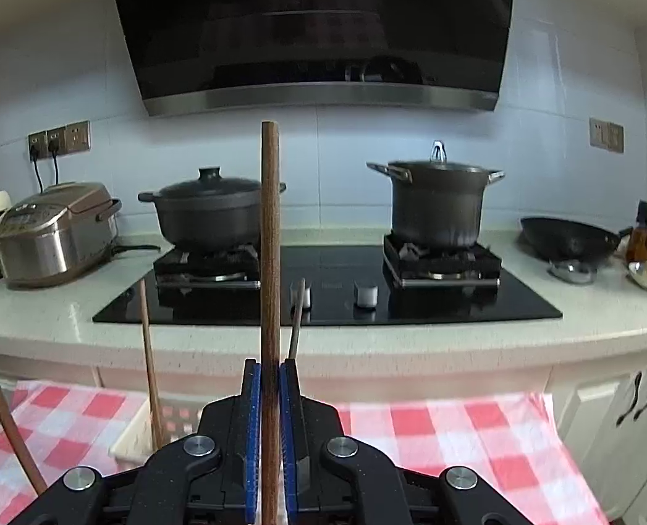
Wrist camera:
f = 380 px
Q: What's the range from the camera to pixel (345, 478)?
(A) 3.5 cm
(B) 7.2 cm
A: B
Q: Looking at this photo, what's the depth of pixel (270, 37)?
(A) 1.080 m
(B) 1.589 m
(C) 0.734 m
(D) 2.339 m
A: C
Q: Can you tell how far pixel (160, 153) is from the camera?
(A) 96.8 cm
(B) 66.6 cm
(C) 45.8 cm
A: A
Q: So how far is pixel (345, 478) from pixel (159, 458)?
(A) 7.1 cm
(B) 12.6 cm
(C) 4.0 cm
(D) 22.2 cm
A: C
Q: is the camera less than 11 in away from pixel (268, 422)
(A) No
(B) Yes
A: B
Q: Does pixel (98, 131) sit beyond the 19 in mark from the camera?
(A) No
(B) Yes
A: B
